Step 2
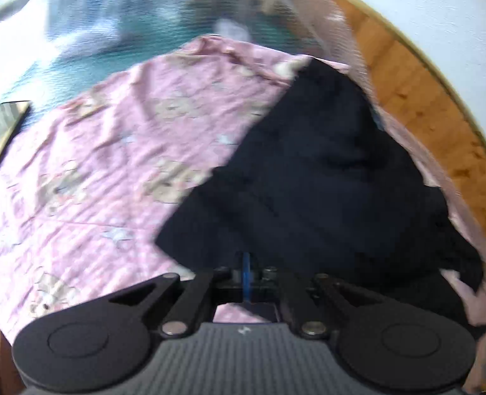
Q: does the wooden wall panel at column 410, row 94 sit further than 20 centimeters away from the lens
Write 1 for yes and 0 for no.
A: 1
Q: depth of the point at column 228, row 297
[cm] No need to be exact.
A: 10 centimeters.
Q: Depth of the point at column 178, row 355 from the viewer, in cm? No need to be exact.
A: 5 centimeters.
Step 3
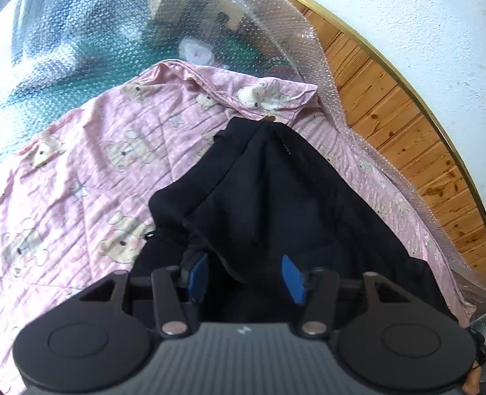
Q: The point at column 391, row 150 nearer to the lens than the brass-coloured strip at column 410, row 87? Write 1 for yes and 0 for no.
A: 0
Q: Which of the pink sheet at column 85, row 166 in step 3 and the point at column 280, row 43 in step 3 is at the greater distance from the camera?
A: The point at column 280, row 43 in step 3.
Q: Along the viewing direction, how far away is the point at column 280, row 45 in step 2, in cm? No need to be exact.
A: 47 centimeters.
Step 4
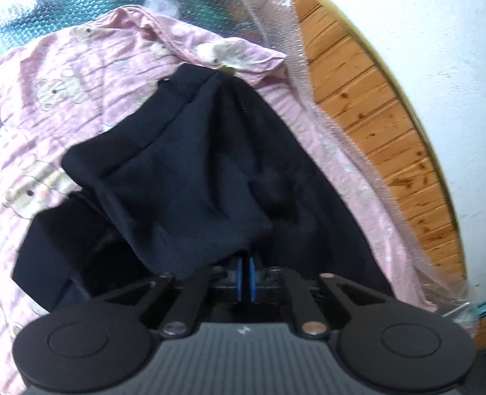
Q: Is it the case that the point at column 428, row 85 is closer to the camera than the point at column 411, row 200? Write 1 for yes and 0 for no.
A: 1
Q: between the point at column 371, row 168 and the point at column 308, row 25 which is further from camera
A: The point at column 371, row 168.
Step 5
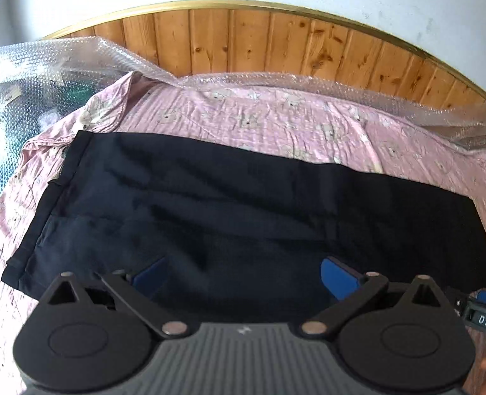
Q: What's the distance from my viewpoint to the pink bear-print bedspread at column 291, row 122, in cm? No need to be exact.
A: 46 centimeters.
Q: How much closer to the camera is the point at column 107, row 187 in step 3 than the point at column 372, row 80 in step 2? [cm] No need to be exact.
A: 23 centimeters.
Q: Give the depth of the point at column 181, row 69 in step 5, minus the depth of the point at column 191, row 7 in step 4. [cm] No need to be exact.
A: 14 centimeters.
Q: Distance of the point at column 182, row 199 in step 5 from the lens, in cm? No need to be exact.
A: 34 centimeters.
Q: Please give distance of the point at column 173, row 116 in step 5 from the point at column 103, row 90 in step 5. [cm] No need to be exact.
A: 20 centimeters.
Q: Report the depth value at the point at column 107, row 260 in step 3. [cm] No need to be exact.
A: 22 centimeters.
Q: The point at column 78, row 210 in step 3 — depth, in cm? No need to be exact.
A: 23 centimeters.
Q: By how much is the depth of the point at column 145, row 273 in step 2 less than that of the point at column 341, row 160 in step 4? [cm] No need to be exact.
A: 32 centimeters.
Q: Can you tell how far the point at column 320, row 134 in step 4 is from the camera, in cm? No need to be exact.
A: 51 centimeters.
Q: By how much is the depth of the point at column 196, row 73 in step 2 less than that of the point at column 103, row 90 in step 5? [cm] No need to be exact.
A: 8 centimeters.
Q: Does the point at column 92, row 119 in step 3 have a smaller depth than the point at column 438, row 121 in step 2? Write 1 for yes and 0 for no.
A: 1
